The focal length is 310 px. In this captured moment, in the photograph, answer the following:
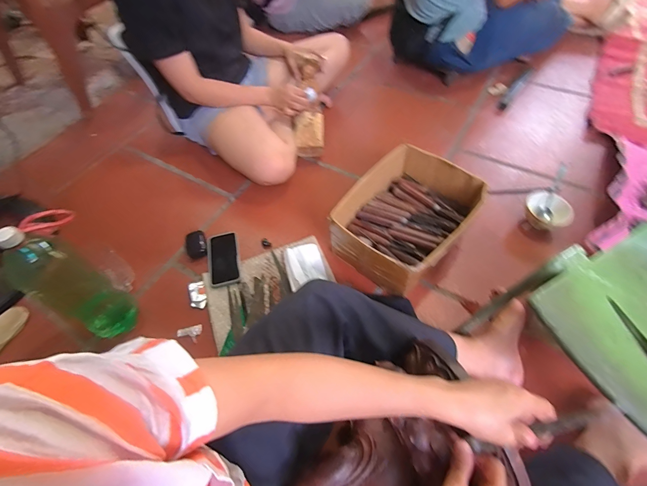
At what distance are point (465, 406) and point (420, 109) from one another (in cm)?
110.7

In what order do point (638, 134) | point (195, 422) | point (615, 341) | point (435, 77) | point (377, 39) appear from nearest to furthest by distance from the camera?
point (195, 422)
point (615, 341)
point (638, 134)
point (435, 77)
point (377, 39)

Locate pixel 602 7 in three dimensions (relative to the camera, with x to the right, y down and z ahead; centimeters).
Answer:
(103.0, -86.6, 114.8)

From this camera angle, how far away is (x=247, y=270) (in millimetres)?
794

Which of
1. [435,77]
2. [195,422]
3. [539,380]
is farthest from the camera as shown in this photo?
[435,77]

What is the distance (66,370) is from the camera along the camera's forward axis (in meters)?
0.19

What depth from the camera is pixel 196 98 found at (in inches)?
36.11

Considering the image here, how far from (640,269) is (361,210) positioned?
20.54 inches

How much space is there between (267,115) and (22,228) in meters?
0.69

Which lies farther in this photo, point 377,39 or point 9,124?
point 377,39

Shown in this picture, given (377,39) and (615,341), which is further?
(377,39)

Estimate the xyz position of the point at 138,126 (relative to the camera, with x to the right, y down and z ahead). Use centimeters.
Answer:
(-65.6, -41.4, 110.4)

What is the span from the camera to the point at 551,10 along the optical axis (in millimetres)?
1054

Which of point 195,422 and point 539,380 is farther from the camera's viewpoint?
point 539,380

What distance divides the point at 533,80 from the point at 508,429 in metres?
1.29

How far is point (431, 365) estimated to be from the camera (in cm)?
46.2

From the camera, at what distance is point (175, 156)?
3.433 feet

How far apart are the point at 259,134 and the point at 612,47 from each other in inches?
56.59

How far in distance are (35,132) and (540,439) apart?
154.2 centimetres

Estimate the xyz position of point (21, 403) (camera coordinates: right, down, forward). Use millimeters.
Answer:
(-155, 83, 160)

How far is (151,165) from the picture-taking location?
1009 millimetres

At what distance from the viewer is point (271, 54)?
107.6 centimetres

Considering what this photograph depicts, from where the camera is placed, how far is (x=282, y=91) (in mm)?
870
